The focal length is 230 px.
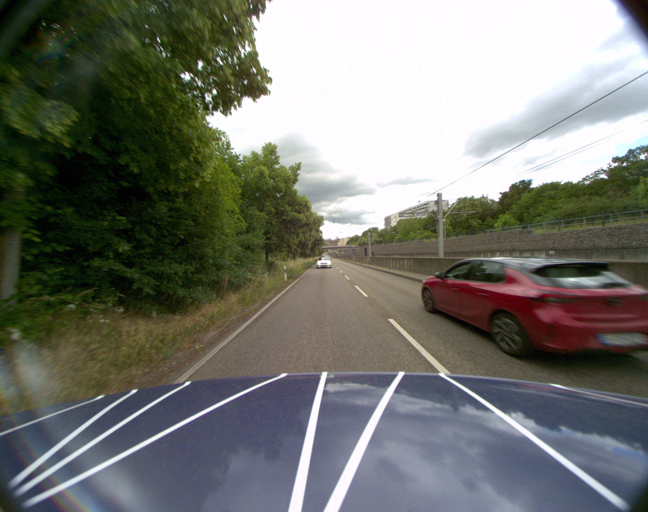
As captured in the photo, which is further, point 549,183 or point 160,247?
point 549,183

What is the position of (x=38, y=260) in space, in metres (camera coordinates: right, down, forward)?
(-4.29, 0.03, 3.40)

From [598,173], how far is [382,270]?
39.1 metres

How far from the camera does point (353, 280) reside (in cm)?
1425

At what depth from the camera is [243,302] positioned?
785 centimetres

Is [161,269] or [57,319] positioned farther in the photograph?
[161,269]

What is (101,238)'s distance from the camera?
4.45 meters

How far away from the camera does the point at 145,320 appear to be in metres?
5.28

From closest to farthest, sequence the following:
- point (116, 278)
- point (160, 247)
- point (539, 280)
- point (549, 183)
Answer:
point (539, 280) → point (116, 278) → point (160, 247) → point (549, 183)

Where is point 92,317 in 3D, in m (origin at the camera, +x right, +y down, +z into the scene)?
(-4.22, 1.07, 4.13)

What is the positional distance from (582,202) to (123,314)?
55155 millimetres

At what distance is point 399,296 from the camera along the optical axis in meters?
8.76

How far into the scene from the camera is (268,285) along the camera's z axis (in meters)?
11.9

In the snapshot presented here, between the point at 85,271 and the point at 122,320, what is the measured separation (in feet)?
4.11

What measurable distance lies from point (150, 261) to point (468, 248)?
1068 inches

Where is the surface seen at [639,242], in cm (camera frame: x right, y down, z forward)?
(1524, -76, 1102)

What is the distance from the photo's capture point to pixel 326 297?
9.07 meters

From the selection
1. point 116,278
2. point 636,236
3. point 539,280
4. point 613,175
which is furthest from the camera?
point 613,175

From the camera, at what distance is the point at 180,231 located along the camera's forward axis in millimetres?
5825

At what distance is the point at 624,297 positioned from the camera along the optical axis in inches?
82.7

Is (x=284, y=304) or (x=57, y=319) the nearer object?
(x=57, y=319)

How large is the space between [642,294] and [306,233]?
30.5 m

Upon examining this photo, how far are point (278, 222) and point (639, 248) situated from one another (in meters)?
19.7
